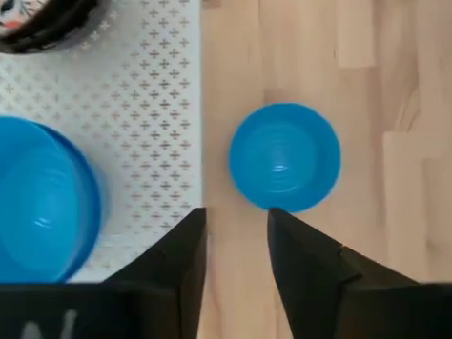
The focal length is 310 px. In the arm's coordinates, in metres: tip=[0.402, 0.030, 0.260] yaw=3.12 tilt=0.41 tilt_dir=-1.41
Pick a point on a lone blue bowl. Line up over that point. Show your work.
Lone blue bowl: at (285, 169)
Where the gripper would land: (238, 197)
Error right in the image ≈ 0.057 m
Error up in the image ≈ 0.033 m
Image right, in the arm's axes = (cos(yaw), sin(yaw)) = (cos(3.12), sin(3.12)) = (-1.000, 0.022)
Image up, in the arm's axes = (-sin(yaw), cos(yaw)) = (-0.022, -1.000)
Move = error right · image right + error up · image up = 0.057 · (-1.000, 0.022) + 0.033 · (-0.022, -1.000) = (-0.058, -0.032) m
Target = tip + move = (0.402, 0.030) + (-0.058, -0.032) = (0.344, -0.002) m
Length of the move = √((-0.058)² + (-0.032)²) = 0.066 m
Lined up already (within 0.02 m)? 0.066 ≥ 0.02, so no
